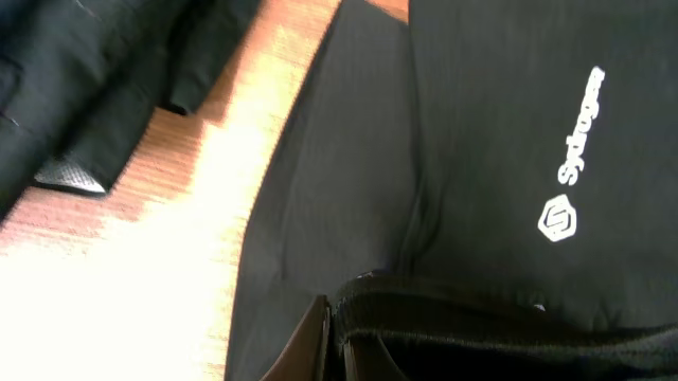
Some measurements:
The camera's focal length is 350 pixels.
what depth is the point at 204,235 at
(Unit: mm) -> It's about 169 mm away.
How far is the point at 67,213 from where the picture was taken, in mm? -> Its depth is about 160 mm.
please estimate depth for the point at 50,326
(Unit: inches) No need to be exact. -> Depth: 6 in.
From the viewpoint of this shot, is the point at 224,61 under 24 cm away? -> Yes.
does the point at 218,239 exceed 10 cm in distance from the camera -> Yes.
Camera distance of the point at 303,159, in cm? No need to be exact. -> Around 13 cm.
